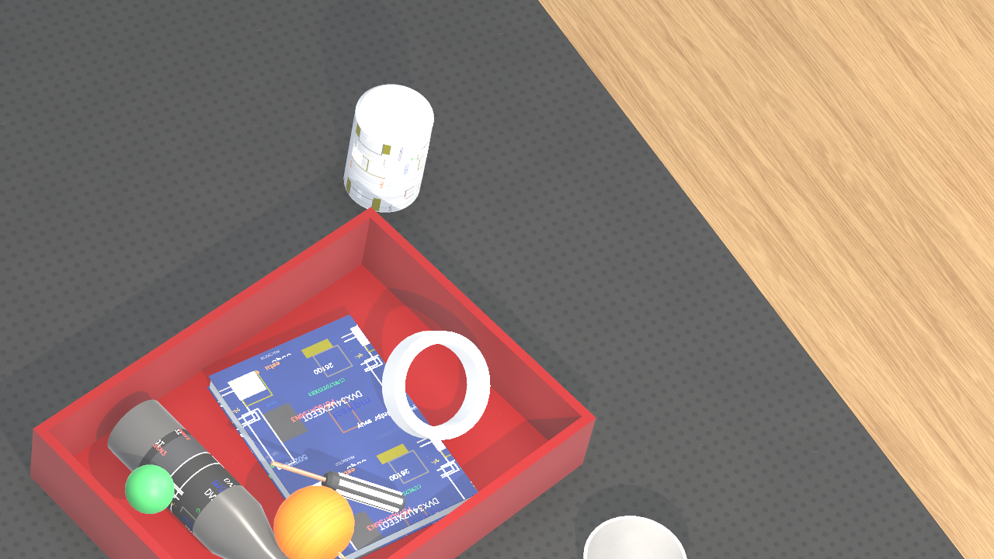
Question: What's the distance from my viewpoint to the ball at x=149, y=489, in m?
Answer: 2.95 m

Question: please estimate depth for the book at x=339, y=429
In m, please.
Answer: 3.09 m

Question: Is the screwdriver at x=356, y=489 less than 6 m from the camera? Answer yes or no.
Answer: Yes

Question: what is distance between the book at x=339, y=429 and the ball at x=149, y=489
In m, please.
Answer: 0.21 m

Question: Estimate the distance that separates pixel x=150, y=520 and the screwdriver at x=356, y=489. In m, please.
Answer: 0.19 m

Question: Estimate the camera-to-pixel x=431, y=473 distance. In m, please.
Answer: 3.07 m

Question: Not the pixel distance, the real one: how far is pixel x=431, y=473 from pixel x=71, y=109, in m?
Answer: 0.53 m

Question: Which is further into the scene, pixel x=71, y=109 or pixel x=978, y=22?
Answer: Pixel x=978, y=22

